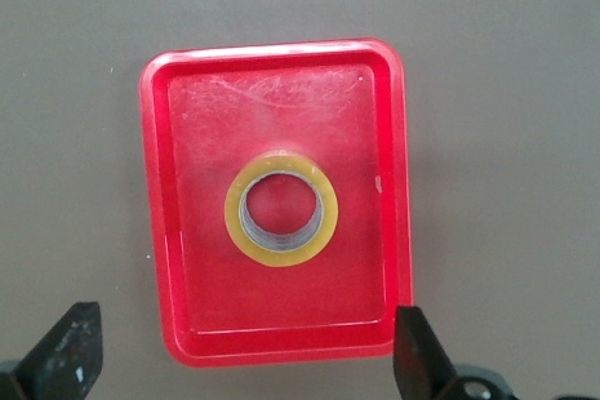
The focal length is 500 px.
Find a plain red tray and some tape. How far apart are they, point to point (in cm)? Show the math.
Plain red tray: pixel (221, 107), depth ≈ 53.2 cm
Tape: pixel (270, 249), depth ≈ 49.9 cm
Gap across the image ≈ 15.3 cm
Depth gap = 53.2 - 49.9 = 3.3 cm
Distance = √(gap across the image² + depth gap²) = √(15.3² + 3.3²) = 15.7 cm
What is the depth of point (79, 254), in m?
0.548
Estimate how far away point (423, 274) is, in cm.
55.1
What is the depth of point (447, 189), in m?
0.542
